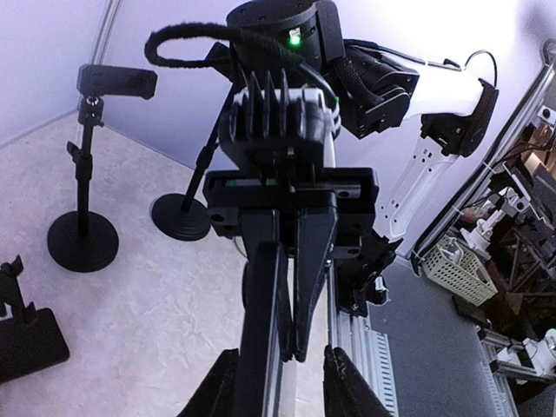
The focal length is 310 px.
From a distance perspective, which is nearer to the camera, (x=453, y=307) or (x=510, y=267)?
(x=453, y=307)

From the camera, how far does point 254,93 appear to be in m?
0.098

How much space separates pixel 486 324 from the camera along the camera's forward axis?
0.738m

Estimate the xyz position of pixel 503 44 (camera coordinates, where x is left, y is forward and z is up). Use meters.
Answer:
(-0.536, 0.520, 0.392)

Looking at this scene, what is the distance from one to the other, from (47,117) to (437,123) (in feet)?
2.699

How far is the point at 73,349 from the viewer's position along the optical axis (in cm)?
27.0

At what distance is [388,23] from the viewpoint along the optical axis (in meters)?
0.551

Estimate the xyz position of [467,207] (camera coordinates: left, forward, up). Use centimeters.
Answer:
(-50.8, 72.0, 0.5)

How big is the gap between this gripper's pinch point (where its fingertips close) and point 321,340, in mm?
411

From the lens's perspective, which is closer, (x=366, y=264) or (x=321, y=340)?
(x=321, y=340)

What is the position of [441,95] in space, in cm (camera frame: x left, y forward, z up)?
(-20.2, 32.6, 14.1)

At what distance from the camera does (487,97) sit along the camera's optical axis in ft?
1.209

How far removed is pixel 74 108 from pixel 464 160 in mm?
1028

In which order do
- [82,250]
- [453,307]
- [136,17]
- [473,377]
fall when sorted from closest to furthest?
[82,250]
[473,377]
[136,17]
[453,307]

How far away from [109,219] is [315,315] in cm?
38.4

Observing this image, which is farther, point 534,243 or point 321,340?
point 534,243

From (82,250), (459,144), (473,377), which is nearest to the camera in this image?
(82,250)

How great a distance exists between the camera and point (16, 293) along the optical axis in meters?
0.191

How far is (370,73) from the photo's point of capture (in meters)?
0.229

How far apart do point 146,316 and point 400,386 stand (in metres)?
0.430

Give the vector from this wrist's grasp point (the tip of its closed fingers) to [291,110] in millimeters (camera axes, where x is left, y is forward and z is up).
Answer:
(-3, 3, 83)

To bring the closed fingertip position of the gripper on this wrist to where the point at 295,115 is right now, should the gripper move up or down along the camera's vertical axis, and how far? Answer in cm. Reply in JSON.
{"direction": "up", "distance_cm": 8.1}

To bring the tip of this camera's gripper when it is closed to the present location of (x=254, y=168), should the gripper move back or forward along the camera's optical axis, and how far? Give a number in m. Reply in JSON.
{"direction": "forward", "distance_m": 0.032}

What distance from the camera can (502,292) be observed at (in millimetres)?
2497

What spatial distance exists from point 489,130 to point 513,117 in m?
0.081

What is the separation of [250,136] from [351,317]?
0.518 metres

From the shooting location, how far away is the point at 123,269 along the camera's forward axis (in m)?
0.395
